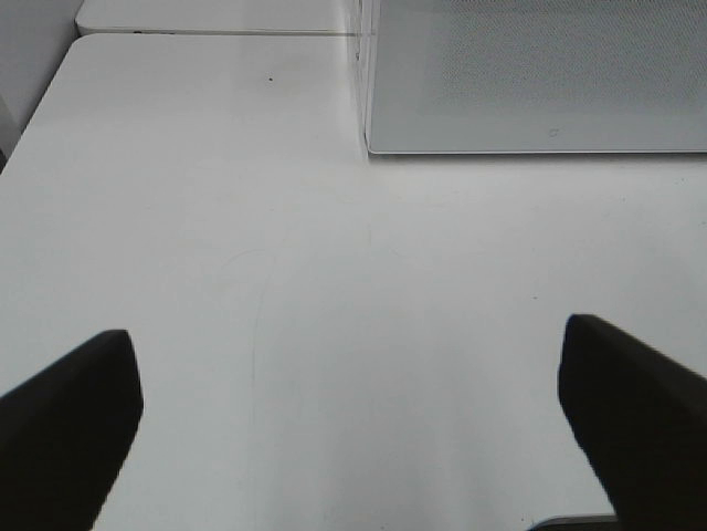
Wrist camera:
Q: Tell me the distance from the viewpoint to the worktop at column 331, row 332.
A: approx. 16.0in
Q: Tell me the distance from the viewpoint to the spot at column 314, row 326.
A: approx. 16.1in
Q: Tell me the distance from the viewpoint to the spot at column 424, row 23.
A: approx. 16.8in
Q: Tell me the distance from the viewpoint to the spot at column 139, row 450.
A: approx. 13.6in
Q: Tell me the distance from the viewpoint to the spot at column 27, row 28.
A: approx. 23.0in
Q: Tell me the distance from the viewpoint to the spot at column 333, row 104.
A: approx. 23.5in
